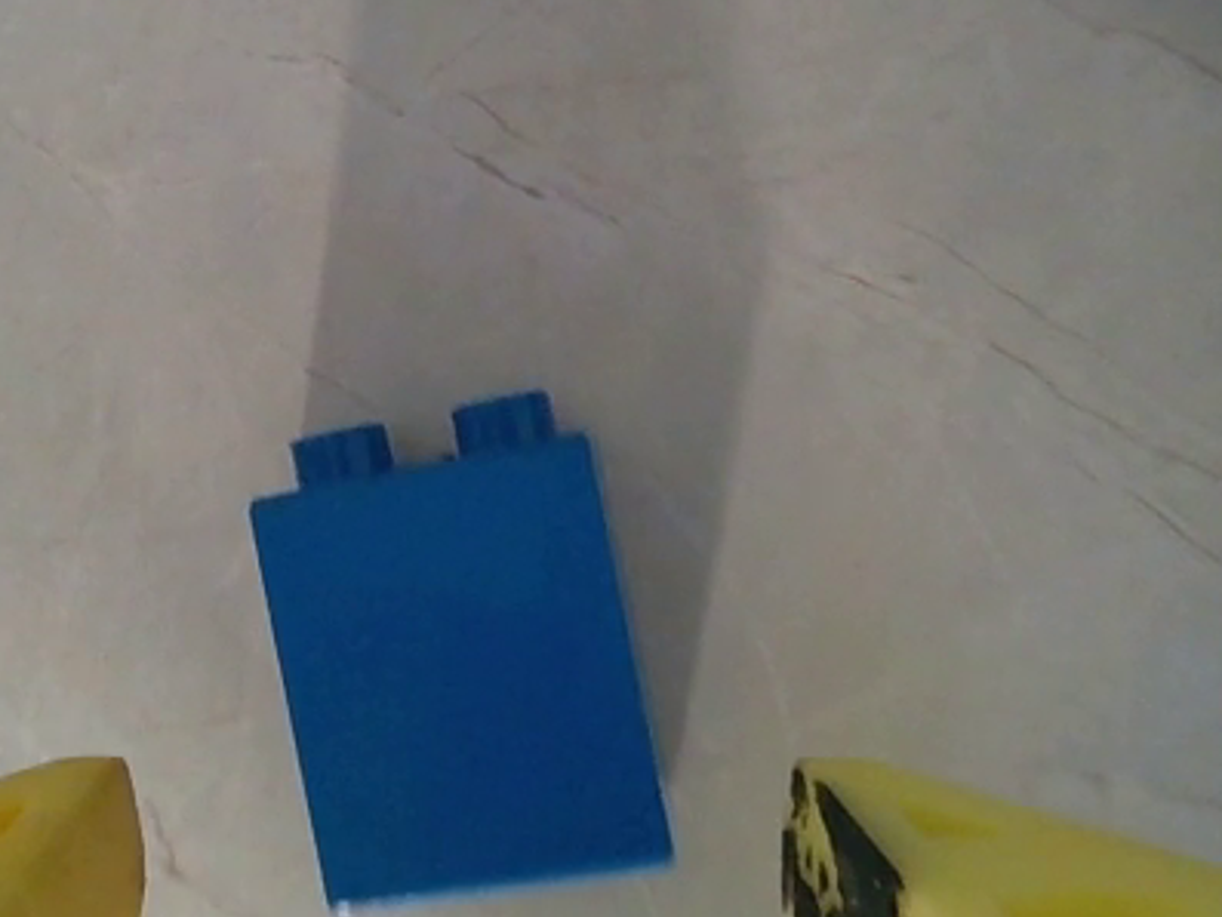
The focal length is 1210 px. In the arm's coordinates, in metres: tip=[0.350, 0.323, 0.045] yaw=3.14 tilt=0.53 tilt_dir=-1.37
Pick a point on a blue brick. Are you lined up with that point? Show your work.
Blue brick: at (457, 656)
Where the gripper would land: (478, 774)
Offset right in the image ≈ -0.002 m
Offset up in the image ≈ 0.011 m
Image right, in the arm's axes = (cos(yaw), sin(yaw)) = (cos(3.14), sin(3.14)) = (-1.000, 0.002)
Image up, in the arm's axes = (-sin(yaw), cos(yaw)) = (-0.002, -1.000)
Move = offset right × image right + offset up × image up = -0.002 × (-1.000, 0.002) + 0.011 × (-0.002, -1.000) = (0.002, -0.011) m
Goal = tip + move = (0.350, 0.323) + (0.002, -0.011) = (0.352, 0.312) m
Distance to move = √(0.002² + (-0.011)²) = 0.011 m
Lined up (within 0.02 m)? 0.011 < 0.02, so yes
